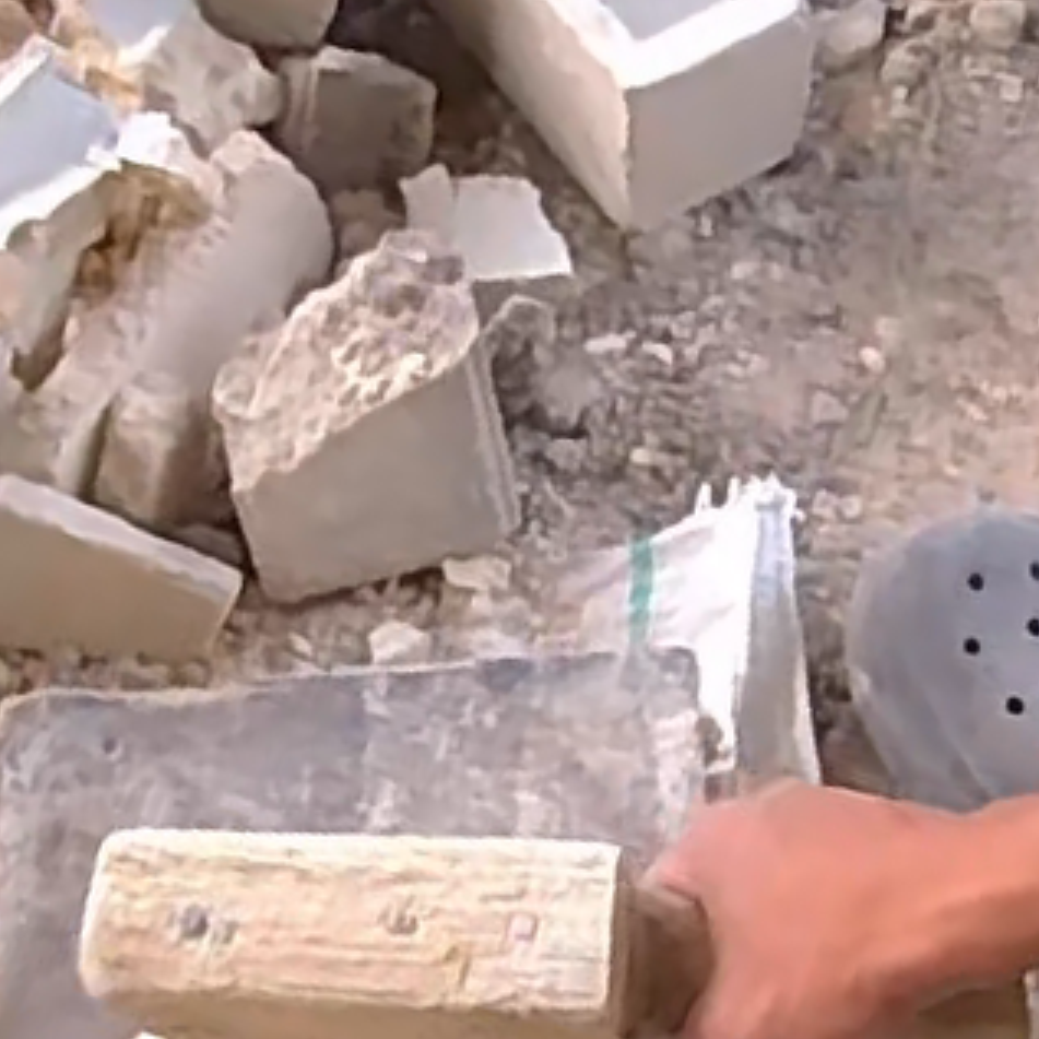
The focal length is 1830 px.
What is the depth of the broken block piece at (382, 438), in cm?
73.3
